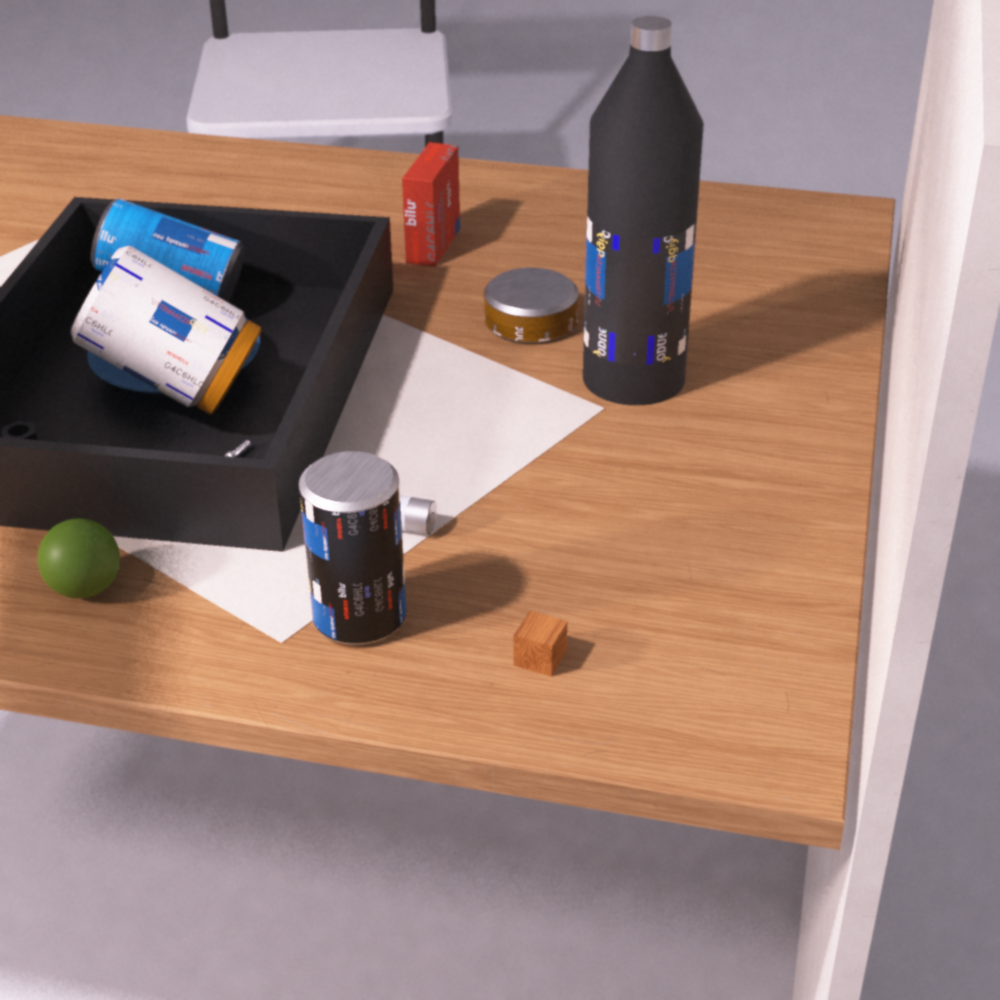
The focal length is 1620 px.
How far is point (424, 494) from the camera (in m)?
1.26
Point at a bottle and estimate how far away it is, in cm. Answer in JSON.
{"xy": [641, 225], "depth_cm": 126.0}
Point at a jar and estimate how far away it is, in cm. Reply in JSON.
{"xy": [165, 330], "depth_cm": 125.0}
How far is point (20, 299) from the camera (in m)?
1.39
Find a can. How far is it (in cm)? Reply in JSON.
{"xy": [170, 246], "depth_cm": 142.2}
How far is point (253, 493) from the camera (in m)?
1.17
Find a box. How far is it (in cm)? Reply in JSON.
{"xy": [431, 204], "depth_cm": 151.7}
